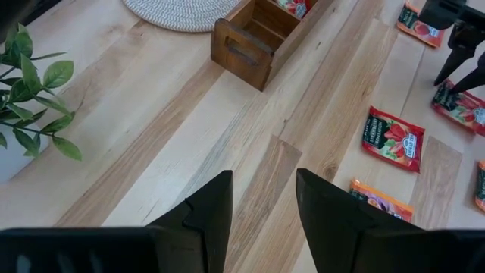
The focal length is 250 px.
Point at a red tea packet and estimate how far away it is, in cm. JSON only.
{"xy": [392, 136], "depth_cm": 29.9}
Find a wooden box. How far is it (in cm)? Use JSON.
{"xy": [246, 34], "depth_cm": 24.9}
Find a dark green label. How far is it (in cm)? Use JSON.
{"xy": [408, 16], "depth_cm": 38.2}
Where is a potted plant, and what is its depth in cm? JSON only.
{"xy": [23, 89], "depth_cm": 18.0}
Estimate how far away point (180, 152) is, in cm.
26.1
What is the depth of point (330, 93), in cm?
31.4
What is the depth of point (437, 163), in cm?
29.8
